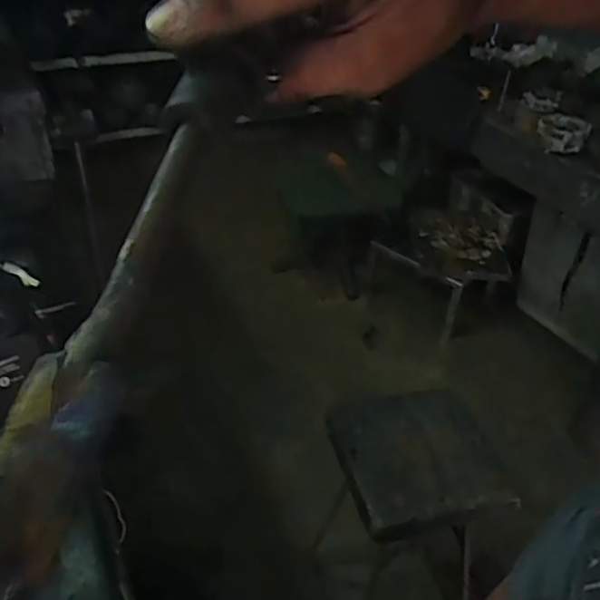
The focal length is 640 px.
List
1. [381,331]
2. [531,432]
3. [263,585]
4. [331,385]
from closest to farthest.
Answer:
[263,585] < [531,432] < [331,385] < [381,331]

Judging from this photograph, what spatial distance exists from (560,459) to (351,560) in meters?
0.617

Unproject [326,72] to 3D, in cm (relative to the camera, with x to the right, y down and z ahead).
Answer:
(0.9, -7.9, 22.2)

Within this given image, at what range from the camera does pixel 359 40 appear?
21.8 centimetres

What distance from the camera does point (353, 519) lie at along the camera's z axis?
1483 millimetres

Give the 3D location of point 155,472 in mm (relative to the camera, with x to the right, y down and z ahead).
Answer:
(-332, 396, 1460)

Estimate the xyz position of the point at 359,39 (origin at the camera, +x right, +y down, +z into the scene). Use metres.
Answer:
(0.020, -0.089, 0.218)

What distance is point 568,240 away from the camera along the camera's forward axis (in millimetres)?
2039

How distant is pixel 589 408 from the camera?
171.6 cm

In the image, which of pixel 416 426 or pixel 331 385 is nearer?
pixel 416 426

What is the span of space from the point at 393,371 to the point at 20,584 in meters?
1.959

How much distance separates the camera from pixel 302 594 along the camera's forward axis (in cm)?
139.3

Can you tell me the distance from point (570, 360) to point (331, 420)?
131.0 cm

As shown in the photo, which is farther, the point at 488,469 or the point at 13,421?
the point at 488,469

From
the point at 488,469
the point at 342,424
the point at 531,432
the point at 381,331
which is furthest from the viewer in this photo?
the point at 381,331

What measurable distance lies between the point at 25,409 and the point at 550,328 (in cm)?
220.8

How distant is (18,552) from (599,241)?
1.863 m

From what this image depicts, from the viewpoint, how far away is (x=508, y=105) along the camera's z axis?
6.669 ft

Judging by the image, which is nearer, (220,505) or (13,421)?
(13,421)

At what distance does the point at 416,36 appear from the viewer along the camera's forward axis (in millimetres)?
225

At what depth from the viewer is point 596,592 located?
33.3 cm

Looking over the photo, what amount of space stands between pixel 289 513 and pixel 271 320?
729 millimetres

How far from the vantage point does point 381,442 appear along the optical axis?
107.2 cm
